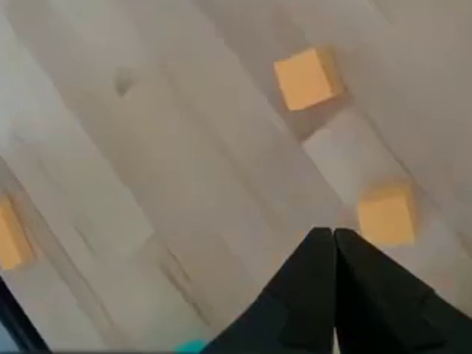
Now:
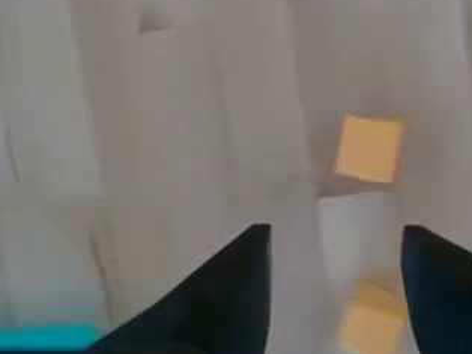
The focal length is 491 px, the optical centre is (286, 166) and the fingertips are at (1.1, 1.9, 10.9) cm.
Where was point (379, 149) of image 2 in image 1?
[312, 76]
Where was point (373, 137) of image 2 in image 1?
[302, 69]
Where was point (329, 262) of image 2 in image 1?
[337, 188]
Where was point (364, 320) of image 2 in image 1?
[375, 213]
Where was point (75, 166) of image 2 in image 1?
[128, 219]
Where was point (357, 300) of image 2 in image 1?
[362, 202]
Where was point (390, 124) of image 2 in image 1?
[308, 52]
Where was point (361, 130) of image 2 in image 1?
[289, 69]
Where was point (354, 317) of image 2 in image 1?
[364, 215]
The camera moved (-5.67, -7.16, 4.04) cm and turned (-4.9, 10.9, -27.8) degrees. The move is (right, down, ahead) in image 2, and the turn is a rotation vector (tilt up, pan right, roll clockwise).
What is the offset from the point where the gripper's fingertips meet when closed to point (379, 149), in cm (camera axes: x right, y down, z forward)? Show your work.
Same point in image 1: (312, 76)
Lens distortion: small
Without the rotation = (312, 76) rotated by (4.9, -10.9, 27.8) degrees = (272, 34)
Disparity in y = 34 - 149 = -115 px
Pixels from centre = 34 - 166 = -132 px
Depth = (focal length × move down - pixels from centre × move ahead) / disparity = (491 × (-7.16) - (-132) × 4.04) / (-115) = (-3515.56 - (-533.28)) / (-115) = -2982.28 / (-115) = 25.9 cm
Right of the camera = (x - centre x) × depth / focal length = (379 - 286) × 25.9 / 491 = 4.9 cm
Down from the camera = (y - centre y) × depth / focal length = (149 - 166) × 25.9 / 491 = -0.9 cm
From the fingertips = (right, down, depth) - fingertips = (4.9, -0.9, 25.9) - (1.1, 1.9, 10.9) = (3.8, -2.8, 15.0) cm
Between the fingers? no
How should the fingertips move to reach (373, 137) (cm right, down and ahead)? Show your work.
Same point in image 1: (302, 69)
Lens distortion: small
Without the rotation = (302, 69) rotated by (4.9, -10.9, 27.8) degrees = (266, 22)
Disparity in y = 22 - 137 = -115 px
Pixels from centre = 22 - 166 = -144 px
Depth = (focal length × move down - pixels from centre × move ahead) / disparity = (491 × (-7.16) - (-144) × 4.04) / (-115) = (-3515.56 - (-581.76)) / (-115) = -2933.8 / (-115) = 25.5 cm
Right of the camera = (x - centre x) × depth / focal length = (373 - 286) × 25.5 / 491 = 4.5 cm
Down from the camera = (y - centre y) × depth / focal length = (137 - 166) × 25.5 / 491 = -1.5 cm
From the fingertips = (right, down, depth) - fingertips = (4.5, -1.5, 25.5) - (1.1, 1.9, 10.9) = (3.4, -3.4, 14.6) cm
Between the fingers? no
